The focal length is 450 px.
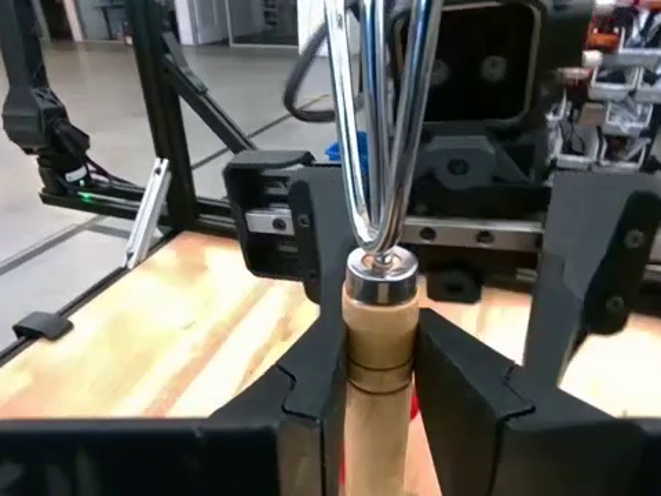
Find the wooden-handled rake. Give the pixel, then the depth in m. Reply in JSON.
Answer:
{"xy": [380, 343], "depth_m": 0.093}

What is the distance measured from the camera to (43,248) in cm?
227.5

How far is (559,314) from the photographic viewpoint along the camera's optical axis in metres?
0.111

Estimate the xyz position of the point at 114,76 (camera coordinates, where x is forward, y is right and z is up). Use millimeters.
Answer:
(4736, -2281, 1814)

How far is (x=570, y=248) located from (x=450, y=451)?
75mm

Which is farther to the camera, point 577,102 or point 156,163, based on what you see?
point 577,102

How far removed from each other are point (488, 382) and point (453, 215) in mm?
103

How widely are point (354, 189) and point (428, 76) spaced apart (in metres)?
0.026

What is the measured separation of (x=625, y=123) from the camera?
171.9 centimetres

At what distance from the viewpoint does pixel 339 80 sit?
8.6 centimetres

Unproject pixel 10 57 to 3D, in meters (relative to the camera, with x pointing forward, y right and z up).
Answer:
(0.628, -0.450, 0.268)

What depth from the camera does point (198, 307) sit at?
1.629ft

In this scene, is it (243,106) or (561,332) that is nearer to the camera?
(561,332)

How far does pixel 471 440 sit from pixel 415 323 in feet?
0.100

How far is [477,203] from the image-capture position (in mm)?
160

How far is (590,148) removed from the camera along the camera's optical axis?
1857 millimetres

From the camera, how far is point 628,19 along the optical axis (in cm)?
161.2
